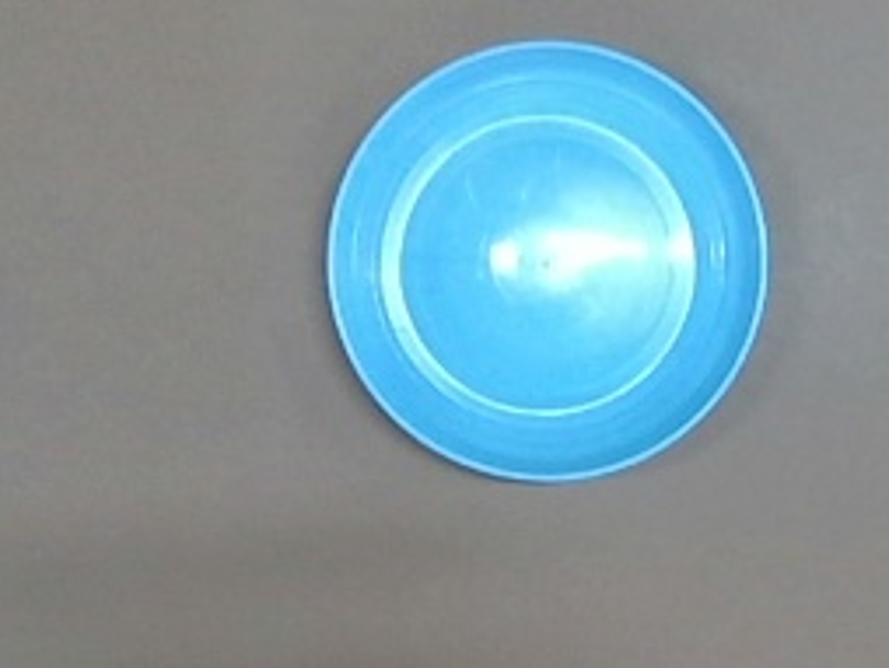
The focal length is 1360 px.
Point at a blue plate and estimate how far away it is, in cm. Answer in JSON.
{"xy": [551, 222], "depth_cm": 62.8}
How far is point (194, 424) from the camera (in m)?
0.64
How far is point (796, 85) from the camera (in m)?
0.63
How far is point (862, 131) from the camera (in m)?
0.63
